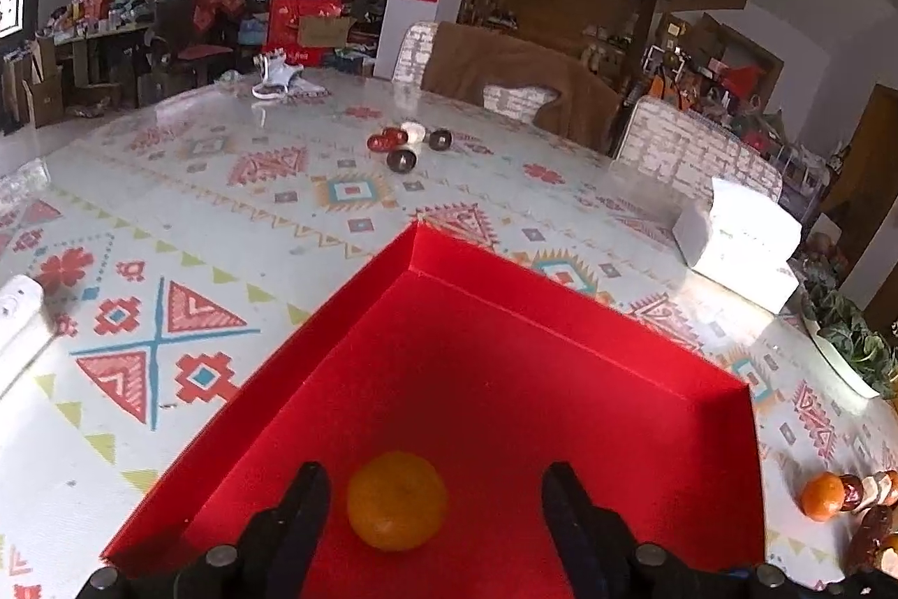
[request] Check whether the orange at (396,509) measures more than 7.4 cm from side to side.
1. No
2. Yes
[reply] 1. No
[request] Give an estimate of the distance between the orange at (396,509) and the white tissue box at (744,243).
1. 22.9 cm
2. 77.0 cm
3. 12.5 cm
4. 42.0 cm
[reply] 4. 42.0 cm
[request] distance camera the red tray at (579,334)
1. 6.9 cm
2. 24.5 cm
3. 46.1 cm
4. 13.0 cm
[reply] 2. 24.5 cm
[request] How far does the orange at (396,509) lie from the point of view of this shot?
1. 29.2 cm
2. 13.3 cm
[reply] 2. 13.3 cm
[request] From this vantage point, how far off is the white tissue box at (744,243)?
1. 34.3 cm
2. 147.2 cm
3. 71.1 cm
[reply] 1. 34.3 cm
